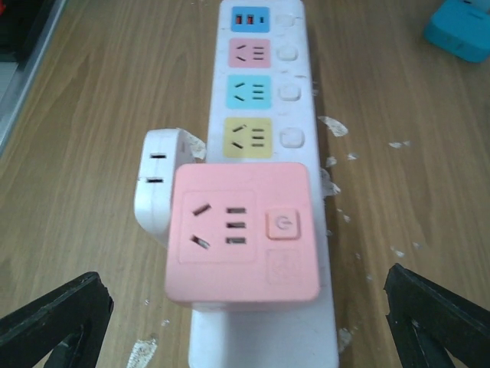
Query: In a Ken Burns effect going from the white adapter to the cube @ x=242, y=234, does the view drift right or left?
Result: Right.
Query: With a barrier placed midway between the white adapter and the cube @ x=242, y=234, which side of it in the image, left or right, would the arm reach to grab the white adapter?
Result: Left.
